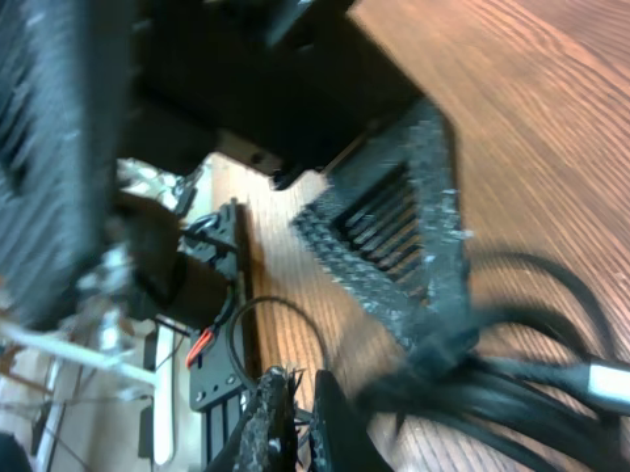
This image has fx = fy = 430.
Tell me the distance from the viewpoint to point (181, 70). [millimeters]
about 114 millimeters
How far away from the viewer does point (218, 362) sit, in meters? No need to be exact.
about 0.38 meters
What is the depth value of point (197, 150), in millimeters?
about 127 millimeters
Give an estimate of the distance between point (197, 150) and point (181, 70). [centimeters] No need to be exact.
about 2 centimeters
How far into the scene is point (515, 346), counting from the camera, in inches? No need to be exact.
about 10 inches
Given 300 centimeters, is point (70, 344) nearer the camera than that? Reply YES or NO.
YES
